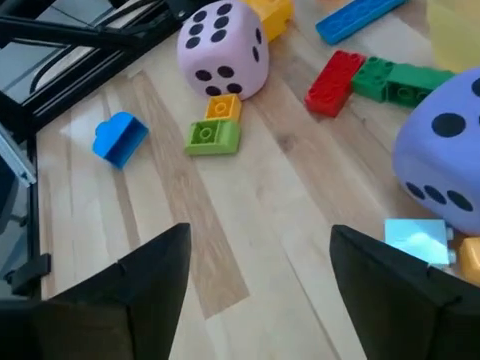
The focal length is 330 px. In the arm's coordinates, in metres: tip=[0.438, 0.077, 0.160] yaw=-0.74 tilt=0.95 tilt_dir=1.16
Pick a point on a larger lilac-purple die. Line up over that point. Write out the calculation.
Larger lilac-purple die: at (473, 150)
Where the gripper would land: (340, 308)
Offset right in the picture: about 0.094 m
Offset up in the picture: about 0.066 m
Picture right, in the arm's axes = (cos(yaw), sin(yaw)) = (cos(-0.74), sin(-0.74)) = (0.738, -0.674)
Picture up, in the arm's axes = (-sin(yaw), cos(yaw)) = (0.674, 0.738)
Move = offset right * picture right + offset up * picture up = 0.094 * (0.738, -0.674) + 0.066 * (0.674, 0.738) = (0.114, -0.015) m
New position = tip + move = (0.438, 0.077) + (0.114, -0.015) = (0.552, 0.062) m
Distance to move = sqrt(0.114^2 + (-0.015)^2) = 0.115 m
Lined up before the move (within 0.02 m)? 0.115 >= 0.02, so no
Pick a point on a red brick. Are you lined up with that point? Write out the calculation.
Red brick: at (333, 81)
Where the gripper would land: (340, 308)
Offset right in the picture: about 0.029 m (measured parallel to the ground, though from here the point appears left of the landing spot)
Offset up in the picture: about 0.200 m
Picture right, in the arm's axes = (cos(yaw), sin(yaw)) = (cos(-0.74), sin(-0.74)) = (0.738, -0.674)
Picture up, in the arm's axes = (-sin(yaw), cos(yaw)) = (0.674, 0.738)
Move = offset right * picture right + offset up * picture up = 0.029 * (0.738, -0.674) + 0.200 * (0.674, 0.738) = (0.156, 0.128) m
New position = tip + move = (0.438, 0.077) + (0.156, 0.128) = (0.594, 0.205) m
Distance to move = sqrt(0.156^2 + 0.128^2) = 0.202 m
Lined up (within 0.02 m)? 0.202 >= 0.02, so no
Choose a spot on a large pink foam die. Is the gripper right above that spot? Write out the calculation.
Large pink foam die: at (222, 45)
Where the gripper would land: (340, 308)
Offset right in the picture: about -0.060 m
Offset up in the picture: about 0.228 m
Picture right, in the arm's axes = (cos(yaw), sin(yaw)) = (cos(-0.74), sin(-0.74)) = (0.738, -0.674)
Picture up, in the arm's axes = (-sin(yaw), cos(yaw)) = (0.674, 0.738)
Move = offset right * picture right + offset up * picture up = -0.060 * (0.738, -0.674) + 0.228 * (0.674, 0.738) = (0.109, 0.209) m
New position = tip + move = (0.438, 0.077) + (0.109, 0.209) = (0.547, 0.286) m
Distance to move = sqrt(0.109^2 + 0.209^2) = 0.236 m
Lined up (within 0.02 m)? 0.236 >= 0.02, so no
